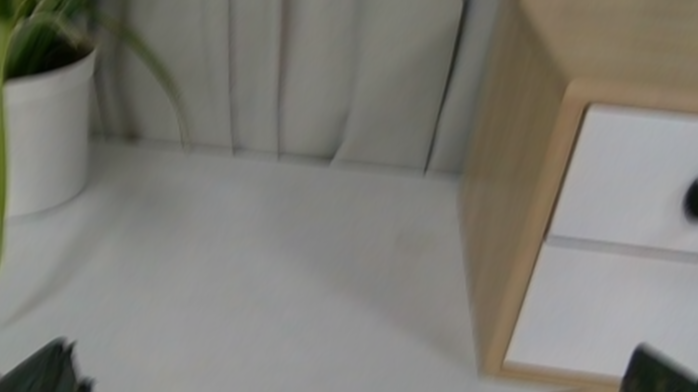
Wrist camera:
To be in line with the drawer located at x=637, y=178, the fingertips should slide 0.180 m right.
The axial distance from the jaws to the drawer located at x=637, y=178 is 0.240 m.
